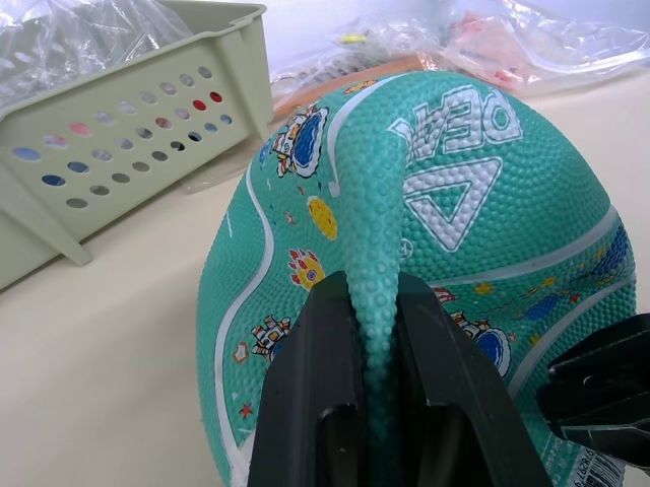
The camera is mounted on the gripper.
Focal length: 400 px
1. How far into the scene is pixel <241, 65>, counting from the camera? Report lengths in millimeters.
349 millimeters
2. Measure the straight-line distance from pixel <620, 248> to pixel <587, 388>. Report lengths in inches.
2.0 inches
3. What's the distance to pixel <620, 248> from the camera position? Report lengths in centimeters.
13.4 centimeters
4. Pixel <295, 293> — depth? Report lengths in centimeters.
11.9 centimeters
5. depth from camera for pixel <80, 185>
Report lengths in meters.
0.283 meters
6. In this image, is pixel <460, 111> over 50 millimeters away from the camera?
Yes
